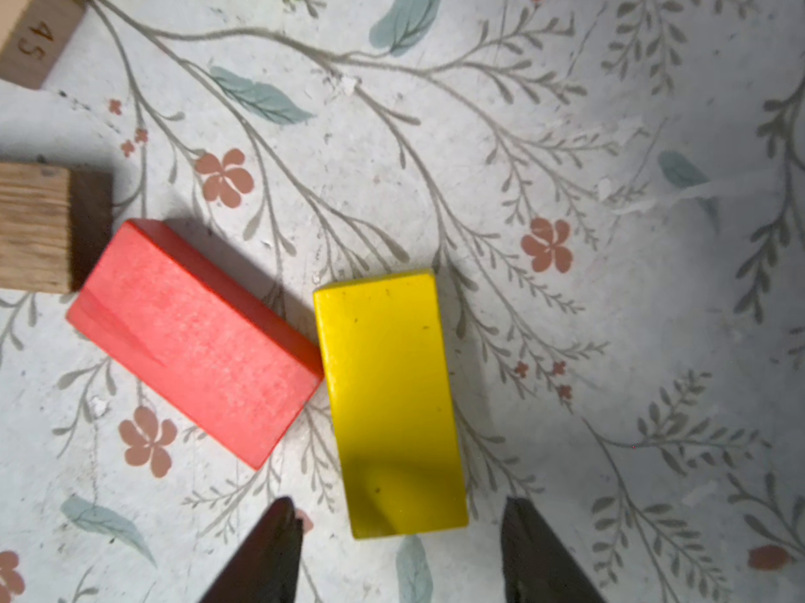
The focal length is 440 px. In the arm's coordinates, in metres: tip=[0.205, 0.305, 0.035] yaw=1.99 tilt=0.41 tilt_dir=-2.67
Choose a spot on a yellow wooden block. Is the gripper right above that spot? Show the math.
Yellow wooden block: at (390, 399)
Spot straight below the gripper: (408, 489)
Offset right in the image ≈ -0.005 m
Offset up in the image ≈ 0.022 m
Image right, in the arm's axes = (cos(yaw), sin(yaw)) = (cos(1.99), sin(1.99)) = (-0.407, 0.913)
Image up, in the arm's axes = (-sin(yaw), cos(yaw)) = (-0.913, -0.407)
Move = offset right · image right + offset up · image up = -0.005 · (-0.407, 0.913) + 0.022 · (-0.913, -0.407) = (-0.018, -0.014) m
Target = tip + move = (0.205, 0.305) + (-0.018, -0.014) = (0.187, 0.291) m
Length of the move = √((-0.018)² + (-0.014)²) = 0.023 m
Lined up (within 0.02 m)? 0.023 ≥ 0.02, so no
